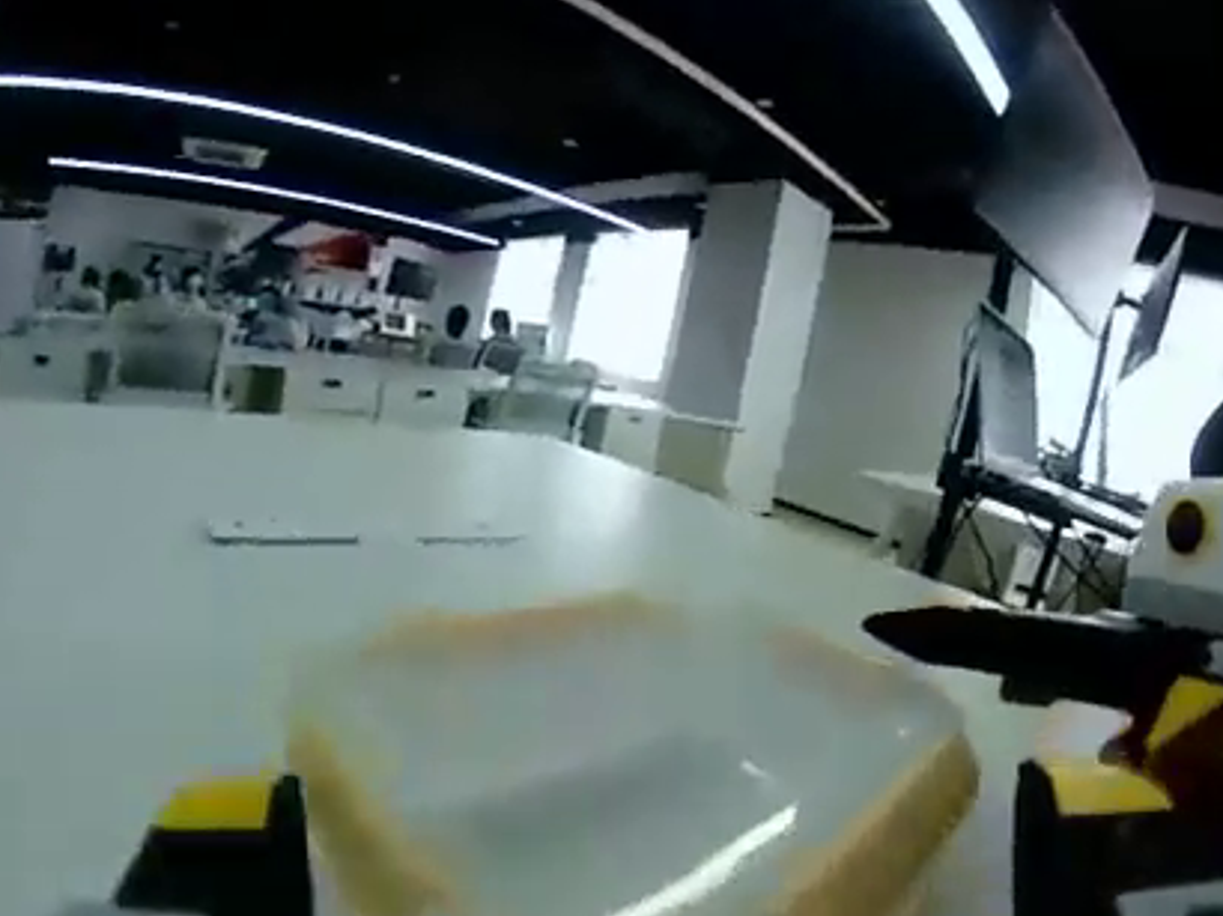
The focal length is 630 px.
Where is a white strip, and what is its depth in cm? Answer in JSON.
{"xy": [380, 213], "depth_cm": 578.5}
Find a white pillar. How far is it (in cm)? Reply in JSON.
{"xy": [756, 258], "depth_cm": 461.7}
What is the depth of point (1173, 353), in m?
3.083
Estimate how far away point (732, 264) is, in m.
4.762
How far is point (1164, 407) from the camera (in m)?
3.150
